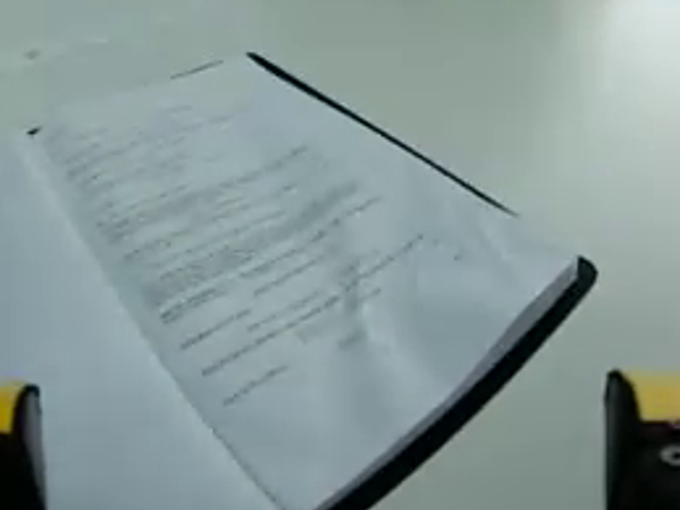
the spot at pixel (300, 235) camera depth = 11 inches.
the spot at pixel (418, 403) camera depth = 8 inches.
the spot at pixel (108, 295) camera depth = 10 inches.
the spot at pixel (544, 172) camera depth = 13 inches.
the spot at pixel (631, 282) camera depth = 11 inches.
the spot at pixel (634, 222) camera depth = 12 inches.
